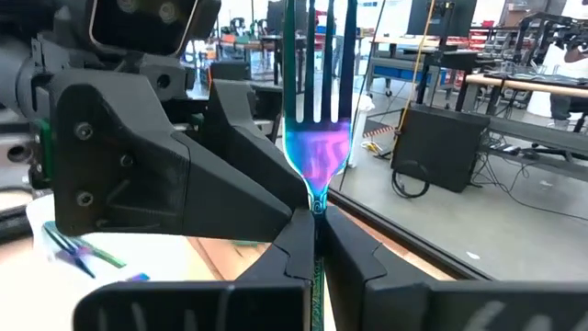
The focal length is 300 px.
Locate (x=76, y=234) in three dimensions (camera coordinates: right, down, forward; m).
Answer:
(-0.077, 0.024, 0.106)

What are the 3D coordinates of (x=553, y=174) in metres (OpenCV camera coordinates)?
(2.328, 0.060, 2.619)

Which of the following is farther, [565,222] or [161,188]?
[565,222]

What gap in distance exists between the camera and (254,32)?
4713mm

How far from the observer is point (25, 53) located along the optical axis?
154 mm

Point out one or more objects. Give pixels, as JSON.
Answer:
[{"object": "handle", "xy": [317, 277]}]

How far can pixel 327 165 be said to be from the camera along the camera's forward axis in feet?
0.330

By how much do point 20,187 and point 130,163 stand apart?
59.9 centimetres

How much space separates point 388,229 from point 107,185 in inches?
16.87

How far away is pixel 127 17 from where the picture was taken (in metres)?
0.128

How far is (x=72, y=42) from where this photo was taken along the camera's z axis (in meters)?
0.130

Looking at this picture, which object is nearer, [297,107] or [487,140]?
[297,107]

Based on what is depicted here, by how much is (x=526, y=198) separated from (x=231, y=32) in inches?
175.85

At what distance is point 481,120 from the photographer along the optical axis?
2.108m

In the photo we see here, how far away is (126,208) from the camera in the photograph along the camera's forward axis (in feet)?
0.356

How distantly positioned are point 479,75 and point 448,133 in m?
0.561

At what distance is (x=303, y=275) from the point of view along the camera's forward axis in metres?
0.060

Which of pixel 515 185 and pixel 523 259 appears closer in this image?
pixel 523 259
